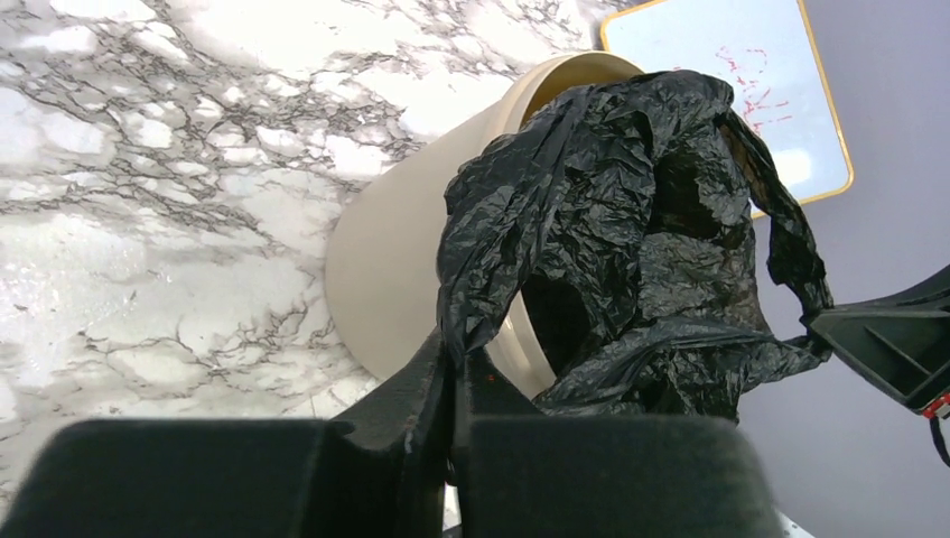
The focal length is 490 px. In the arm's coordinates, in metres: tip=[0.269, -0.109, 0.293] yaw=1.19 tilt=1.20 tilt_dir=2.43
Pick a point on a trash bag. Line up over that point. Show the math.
Trash bag: pixel (598, 204)
Going straight down, the gripper lands at: (223, 360)
Offset right in the picture ≈ 0.067 m
Offset up in the picture ≈ 0.056 m
Picture right, in the arm's axes = (cos(yaw), sin(yaw)) = (cos(1.19), sin(1.19)) = (0.372, 0.928)
Picture up, in the arm's axes = (-sin(yaw), cos(yaw)) = (-0.928, 0.372)
Move = offset right × picture right + offset up × picture up = 0.067 × (0.372, 0.928) + 0.056 × (-0.928, 0.372) = (-0.027, 0.083) m
Target = tip + move = (0.269, -0.109) + (-0.027, 0.083) = (0.242, -0.026) m
Length of the move = √((-0.027)² + 0.083²) = 0.087 m
Lined up before the move (within 0.02 m)? 0.087 ≥ 0.02, so no
